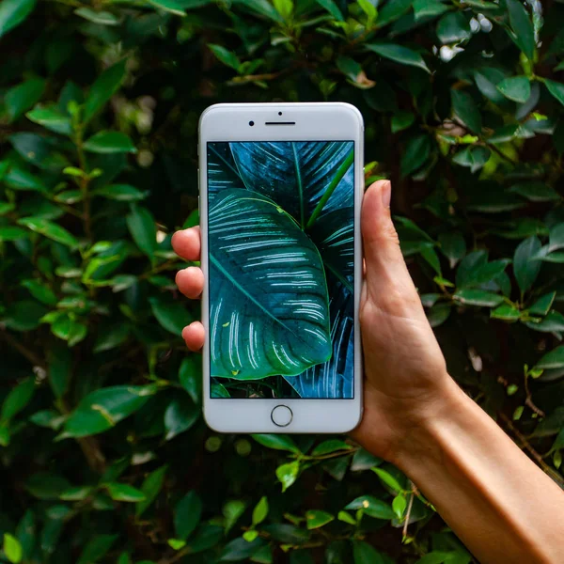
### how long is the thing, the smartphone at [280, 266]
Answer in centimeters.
15.6

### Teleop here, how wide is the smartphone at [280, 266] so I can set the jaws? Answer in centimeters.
7.6

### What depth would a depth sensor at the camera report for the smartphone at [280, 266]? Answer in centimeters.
50.8

